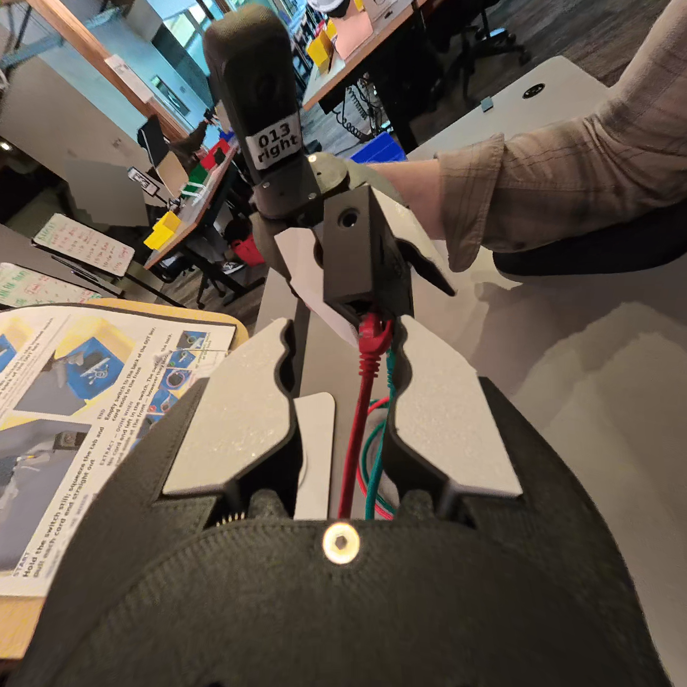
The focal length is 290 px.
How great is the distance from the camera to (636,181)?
260mm

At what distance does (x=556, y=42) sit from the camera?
1799mm

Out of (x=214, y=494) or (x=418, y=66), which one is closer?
(x=214, y=494)

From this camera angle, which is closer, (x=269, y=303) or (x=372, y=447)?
(x=372, y=447)

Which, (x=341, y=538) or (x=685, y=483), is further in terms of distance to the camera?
(x=685, y=483)

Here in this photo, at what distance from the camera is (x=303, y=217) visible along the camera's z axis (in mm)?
203

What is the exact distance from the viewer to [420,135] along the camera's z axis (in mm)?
2240

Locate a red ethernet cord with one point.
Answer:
(366, 371)

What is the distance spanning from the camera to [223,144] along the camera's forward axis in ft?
9.482

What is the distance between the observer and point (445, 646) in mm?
39

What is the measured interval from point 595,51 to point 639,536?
2458mm

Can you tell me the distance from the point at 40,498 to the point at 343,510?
0.313 metres

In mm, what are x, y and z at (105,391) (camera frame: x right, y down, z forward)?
(-268, 55, 324)

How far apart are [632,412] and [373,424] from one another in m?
0.260

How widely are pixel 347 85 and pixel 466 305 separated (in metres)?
1.639

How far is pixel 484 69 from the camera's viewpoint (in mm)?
2111

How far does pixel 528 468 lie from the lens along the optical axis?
0.065 m

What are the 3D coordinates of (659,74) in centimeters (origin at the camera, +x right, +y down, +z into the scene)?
(23.0, -19.5, 21.0)
